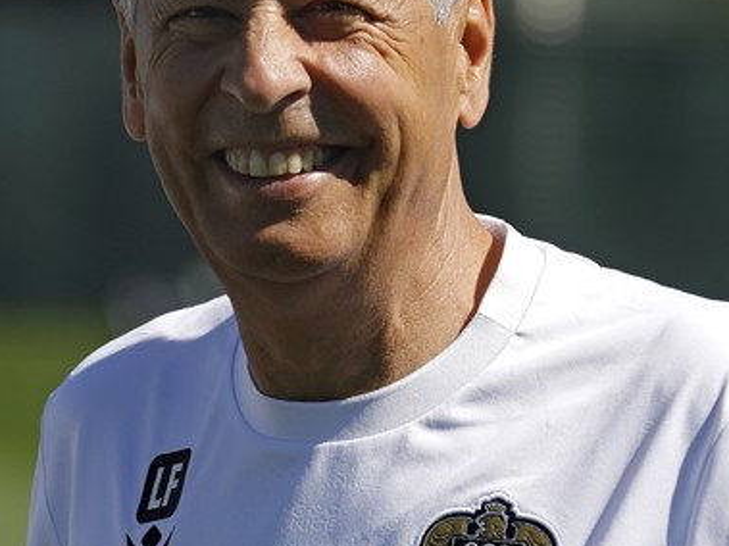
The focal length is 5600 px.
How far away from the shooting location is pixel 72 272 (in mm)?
46235

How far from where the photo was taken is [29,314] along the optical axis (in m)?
46.3

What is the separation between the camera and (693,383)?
5.31 metres

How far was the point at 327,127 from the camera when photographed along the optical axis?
5.50 metres

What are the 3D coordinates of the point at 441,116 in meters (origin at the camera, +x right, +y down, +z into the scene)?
(0.08, -0.16, 5.69)

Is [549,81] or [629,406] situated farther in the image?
[549,81]

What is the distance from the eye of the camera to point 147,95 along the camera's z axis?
18.7 feet

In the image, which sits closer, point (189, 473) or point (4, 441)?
point (189, 473)

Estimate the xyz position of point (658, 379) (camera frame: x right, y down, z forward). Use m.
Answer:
(0.28, 0.10, 5.38)

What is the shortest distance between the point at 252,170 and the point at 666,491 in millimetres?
580

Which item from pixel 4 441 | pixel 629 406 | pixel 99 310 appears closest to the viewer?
pixel 629 406

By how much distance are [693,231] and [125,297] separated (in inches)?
189

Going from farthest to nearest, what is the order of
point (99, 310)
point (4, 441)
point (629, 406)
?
point (99, 310) > point (4, 441) > point (629, 406)

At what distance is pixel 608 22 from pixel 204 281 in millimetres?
13306

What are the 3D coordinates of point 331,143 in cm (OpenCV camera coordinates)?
(-3, -13, 552)

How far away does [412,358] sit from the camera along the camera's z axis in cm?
569

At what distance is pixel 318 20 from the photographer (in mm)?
5465

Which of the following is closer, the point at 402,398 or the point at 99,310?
the point at 402,398

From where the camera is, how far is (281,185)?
5.51 meters

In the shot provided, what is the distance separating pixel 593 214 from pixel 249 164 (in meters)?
41.5

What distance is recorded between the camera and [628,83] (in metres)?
47.0

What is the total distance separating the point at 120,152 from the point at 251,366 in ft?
131

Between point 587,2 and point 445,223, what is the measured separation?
167ft
